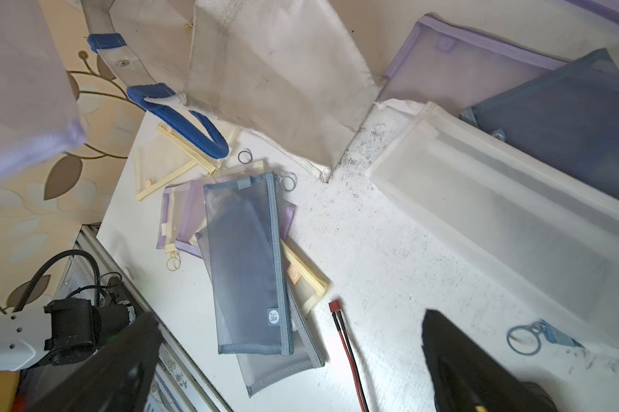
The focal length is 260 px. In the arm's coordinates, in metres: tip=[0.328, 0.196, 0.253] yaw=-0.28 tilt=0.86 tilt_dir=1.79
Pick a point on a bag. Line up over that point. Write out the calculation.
Bag: pixel (270, 53)
Going straight down, the gripper lands at: (389, 281)
Error right in the image ≈ -0.055 m
Error up in the image ≈ 0.181 m
Image right, in the arm's axes = (cos(yaw), sin(yaw)) = (cos(-0.28), sin(-0.28)) = (0.961, -0.276)
Image up, in the arm's axes = (-sin(yaw), cos(yaw)) = (0.276, 0.961)
Move = error right * image right + error up * image up = -0.055 * (0.961, -0.276) + 0.181 * (0.276, 0.961) = (-0.003, 0.189) m
Goal = tip + move = (0.328, 0.196) + (-0.003, 0.189) = (0.325, 0.385) m
Length of the move = sqrt((-0.003)^2 + 0.189^2) = 0.189 m
Lined up before moving (within 0.02 m)? 0.189 >= 0.02, so no
